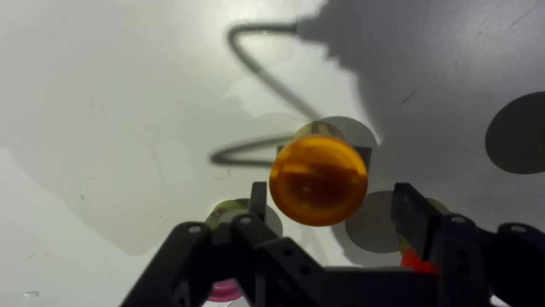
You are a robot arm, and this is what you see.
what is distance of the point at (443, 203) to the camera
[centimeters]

21.5

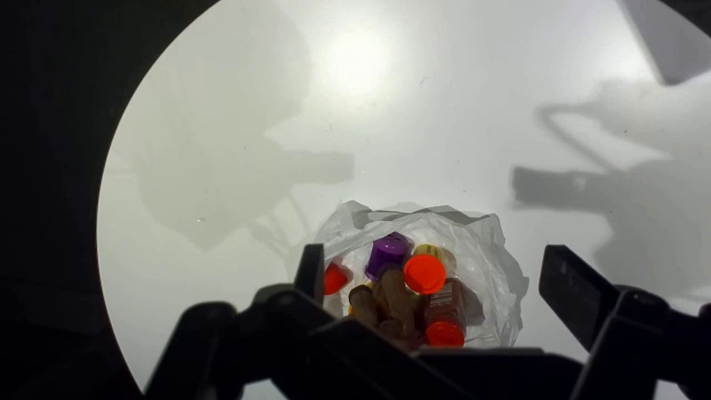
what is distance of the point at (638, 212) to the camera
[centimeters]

46.9

